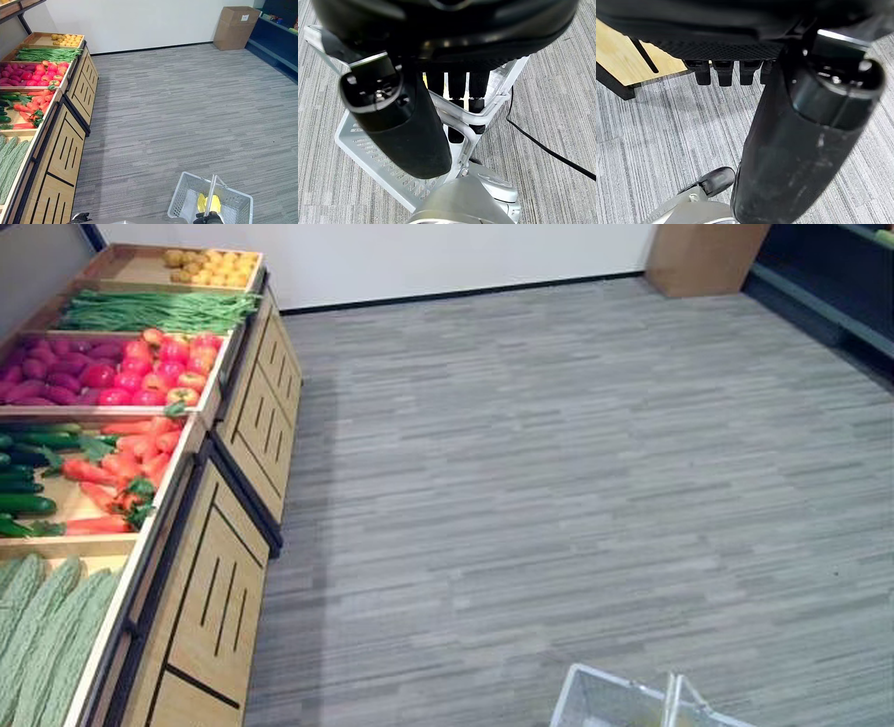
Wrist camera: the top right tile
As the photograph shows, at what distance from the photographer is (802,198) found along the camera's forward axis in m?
0.070

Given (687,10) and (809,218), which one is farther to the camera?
(809,218)

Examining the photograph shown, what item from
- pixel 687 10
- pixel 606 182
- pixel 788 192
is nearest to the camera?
pixel 687 10

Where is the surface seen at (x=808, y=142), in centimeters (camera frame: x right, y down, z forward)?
(1.9, 0.9, 5.6)

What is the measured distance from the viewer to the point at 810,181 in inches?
2.53

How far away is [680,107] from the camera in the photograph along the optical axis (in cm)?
64.2

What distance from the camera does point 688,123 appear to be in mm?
628

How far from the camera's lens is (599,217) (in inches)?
20.80

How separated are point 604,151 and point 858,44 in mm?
736

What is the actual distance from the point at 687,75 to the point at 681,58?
25.17 inches

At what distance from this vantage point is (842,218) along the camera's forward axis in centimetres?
59.5

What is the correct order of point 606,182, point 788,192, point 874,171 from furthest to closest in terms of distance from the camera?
point 874,171 > point 606,182 > point 788,192

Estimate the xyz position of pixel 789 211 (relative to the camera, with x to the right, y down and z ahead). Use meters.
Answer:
(0.018, 0.040, 0.075)

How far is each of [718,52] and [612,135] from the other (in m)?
0.685

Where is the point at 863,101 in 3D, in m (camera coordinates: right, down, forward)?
(0.031, -0.003, 0.049)

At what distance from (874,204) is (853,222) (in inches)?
3.85

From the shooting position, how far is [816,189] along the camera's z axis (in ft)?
0.220

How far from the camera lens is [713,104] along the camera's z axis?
0.657 m

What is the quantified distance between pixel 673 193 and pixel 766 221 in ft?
1.880

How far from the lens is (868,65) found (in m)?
0.052

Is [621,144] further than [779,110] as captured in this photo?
Yes

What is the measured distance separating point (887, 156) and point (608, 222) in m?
0.946

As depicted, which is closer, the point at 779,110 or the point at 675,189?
the point at 779,110
